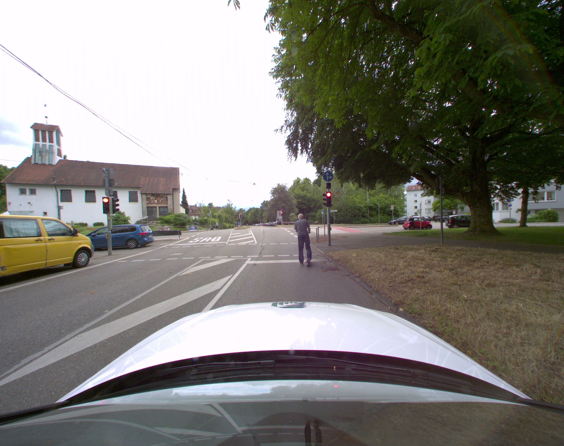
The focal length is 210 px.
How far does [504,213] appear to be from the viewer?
3363 cm

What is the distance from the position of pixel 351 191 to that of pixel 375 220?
25.1ft

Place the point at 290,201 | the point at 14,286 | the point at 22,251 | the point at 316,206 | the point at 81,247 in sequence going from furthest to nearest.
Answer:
the point at 316,206
the point at 290,201
the point at 81,247
the point at 22,251
the point at 14,286

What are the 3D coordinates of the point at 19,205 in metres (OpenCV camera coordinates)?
(-44.28, -2.64, 35.10)

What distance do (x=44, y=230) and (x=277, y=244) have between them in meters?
10.3

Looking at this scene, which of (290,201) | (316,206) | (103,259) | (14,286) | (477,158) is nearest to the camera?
(14,286)

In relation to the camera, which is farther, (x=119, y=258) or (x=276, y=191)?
(x=276, y=191)

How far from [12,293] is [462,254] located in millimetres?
11822

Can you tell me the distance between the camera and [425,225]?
24581mm

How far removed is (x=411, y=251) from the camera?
23.2ft

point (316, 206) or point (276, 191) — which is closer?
point (276, 191)

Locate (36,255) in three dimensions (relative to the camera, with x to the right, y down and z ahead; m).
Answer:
(-7.55, 1.02, 6.39)

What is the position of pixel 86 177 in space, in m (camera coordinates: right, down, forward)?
(-37.65, -8.16, 39.77)

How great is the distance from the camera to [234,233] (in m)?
24.0

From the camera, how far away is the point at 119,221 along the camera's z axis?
97.5 ft

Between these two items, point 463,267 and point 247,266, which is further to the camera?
point 247,266

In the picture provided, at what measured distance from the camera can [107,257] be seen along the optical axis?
10.5 meters

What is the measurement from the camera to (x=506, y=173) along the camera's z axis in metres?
13.0

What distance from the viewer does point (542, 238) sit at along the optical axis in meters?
9.34

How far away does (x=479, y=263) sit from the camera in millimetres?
5111

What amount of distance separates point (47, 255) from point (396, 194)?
53.5m

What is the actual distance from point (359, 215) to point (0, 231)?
4311 cm

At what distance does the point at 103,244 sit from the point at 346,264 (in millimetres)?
15197
